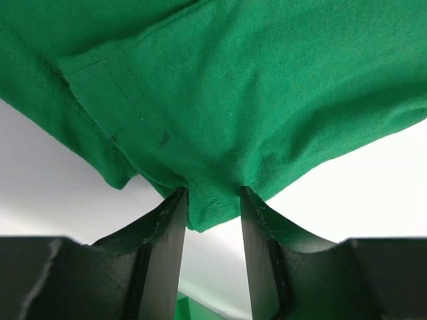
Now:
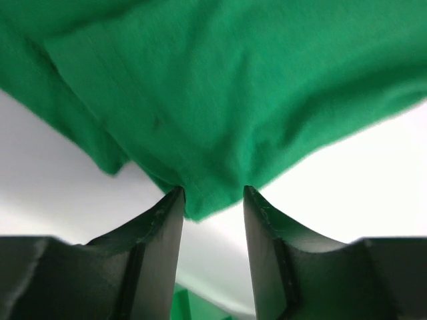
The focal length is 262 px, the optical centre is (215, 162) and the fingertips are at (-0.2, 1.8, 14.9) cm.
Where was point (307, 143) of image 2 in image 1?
[312, 157]
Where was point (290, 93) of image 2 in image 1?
[298, 109]
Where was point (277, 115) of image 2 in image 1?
[284, 130]
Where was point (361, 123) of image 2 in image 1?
[366, 138]
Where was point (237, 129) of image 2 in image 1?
[244, 142]
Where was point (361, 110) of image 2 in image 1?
[367, 125]
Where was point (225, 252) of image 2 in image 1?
[227, 259]
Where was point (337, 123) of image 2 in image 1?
[343, 138]
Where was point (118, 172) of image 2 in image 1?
[125, 185]
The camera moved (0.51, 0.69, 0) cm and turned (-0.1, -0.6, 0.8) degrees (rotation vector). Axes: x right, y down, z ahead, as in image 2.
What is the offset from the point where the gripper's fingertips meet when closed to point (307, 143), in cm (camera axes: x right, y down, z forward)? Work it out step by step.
Same point in image 1: (312, 157)
Lens distortion: small
Corrected for the turn = (312, 157) rotated by (0.1, 0.6, -0.8) degrees = (315, 155)
Parallax in y = 155 - 143 = 12 px
Pixels from centre = 155 - 162 = -7 px
Depth = (focal length * move down - pixels from centre * move ahead) / parallax = (262 * 0.69 - (-7) * 0) / 12 = (180.78 - 0) / 12 = 180.78 / 12 = 15.1 cm
Right of the camera = (x - centre x) * depth / focal length = (307 - 215) * 15.1 / 262 = 5.3 cm
Down from the camera = (y - centre y) * depth / focal length = (143 - 162) * 15.1 / 262 = -1.1 cm
Offset = (right, down, depth) - fingertips = (5.3, -1.1, 15.1) - (-0.2, 1.8, 14.9) = (5.5, -2.9, 0.2) cm
Between the fingers? no
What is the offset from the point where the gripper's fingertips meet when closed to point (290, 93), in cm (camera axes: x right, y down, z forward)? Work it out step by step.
Same point in image 1: (298, 109)
Lens distortion: small
Corrected for the turn = (298, 109) rotated by (0.1, 0.6, -0.8) degrees = (300, 107)
Parallax in y = 107 - 93 = 14 px
Pixels from centre = 107 - 162 = -55 px
Depth = (focal length * move down - pixels from centre * move ahead) / parallax = (262 * 0.69 - (-55) * 0) / 14 = (180.78 - 0) / 14 = 180.78 / 14 = 12.9 cm
Right of the camera = (x - centre x) * depth / focal length = (290 - 215) * 12.9 / 262 = 3.7 cm
Down from the camera = (y - centre y) * depth / focal length = (93 - 162) * 12.9 / 262 = -3.4 cm
Offset = (right, down, depth) - fingertips = (3.7, -3.4, 12.9) - (-0.2, 1.8, 14.9) = (3.9, -5.2, -2.0) cm
Between the fingers? no
